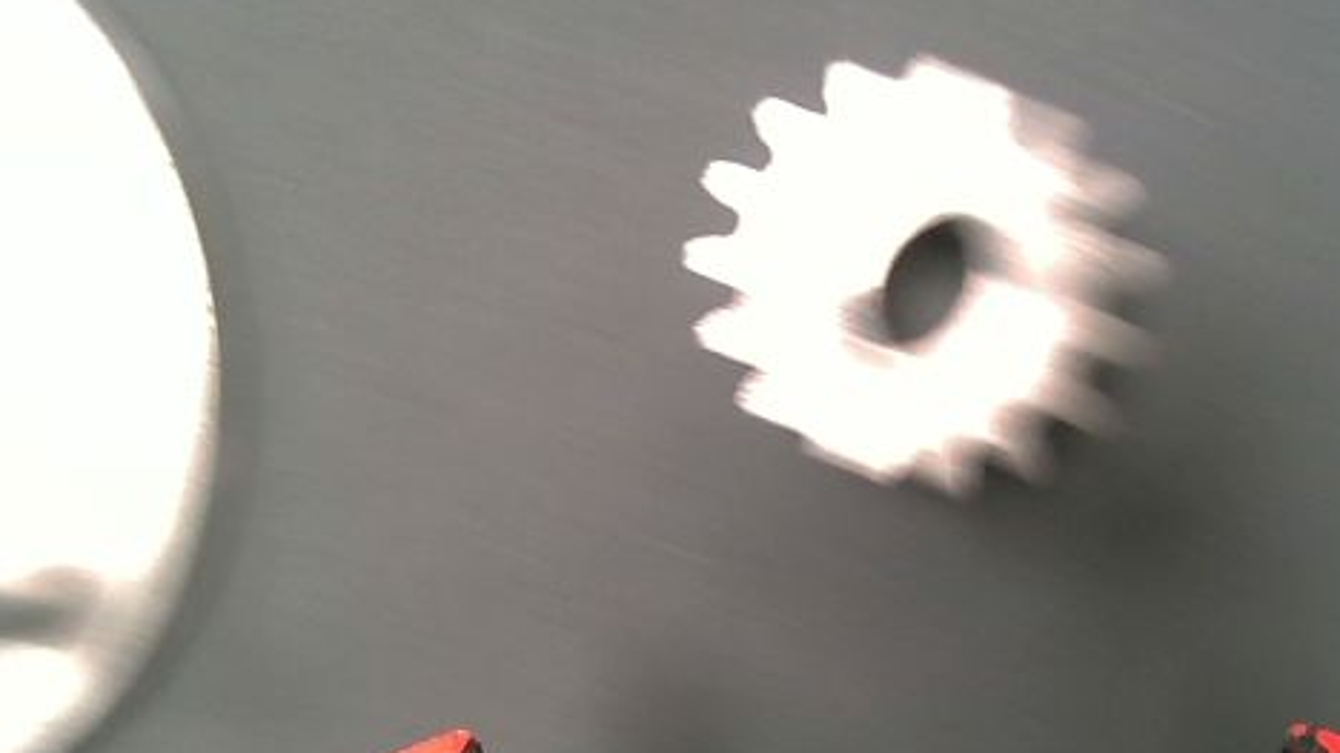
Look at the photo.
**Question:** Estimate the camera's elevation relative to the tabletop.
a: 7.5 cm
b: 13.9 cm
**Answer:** b

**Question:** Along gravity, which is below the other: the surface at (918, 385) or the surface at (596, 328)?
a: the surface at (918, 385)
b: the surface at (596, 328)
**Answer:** b

